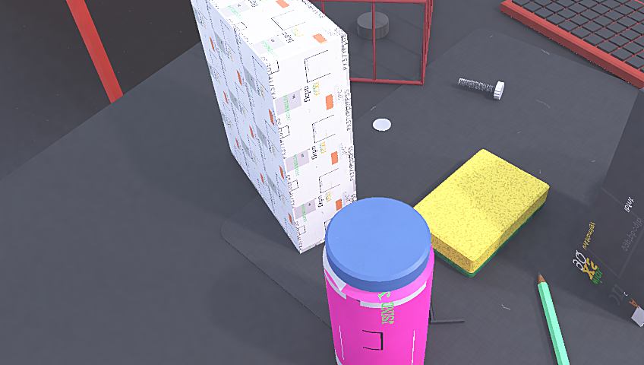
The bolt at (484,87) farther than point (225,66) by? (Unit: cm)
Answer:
16
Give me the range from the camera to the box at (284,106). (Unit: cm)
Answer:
41
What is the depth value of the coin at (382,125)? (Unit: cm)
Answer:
63
